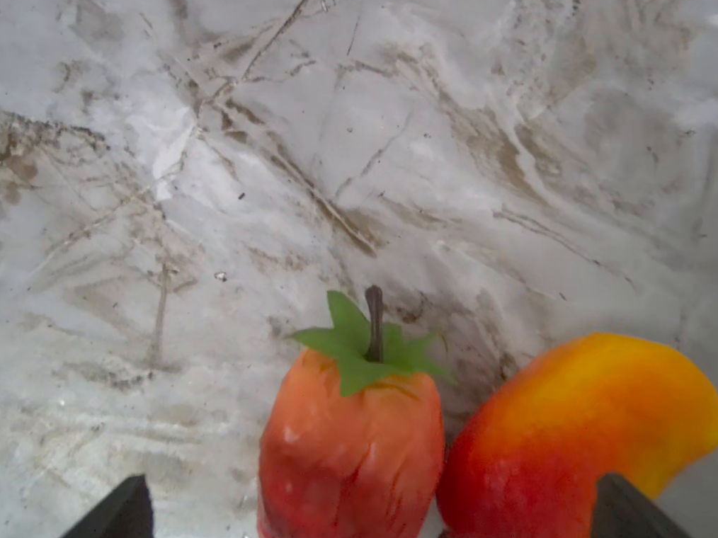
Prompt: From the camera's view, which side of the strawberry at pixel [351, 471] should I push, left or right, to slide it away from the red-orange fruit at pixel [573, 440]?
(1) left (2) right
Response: 2

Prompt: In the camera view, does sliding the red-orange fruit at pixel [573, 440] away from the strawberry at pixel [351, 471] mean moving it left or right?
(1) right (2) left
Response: 1

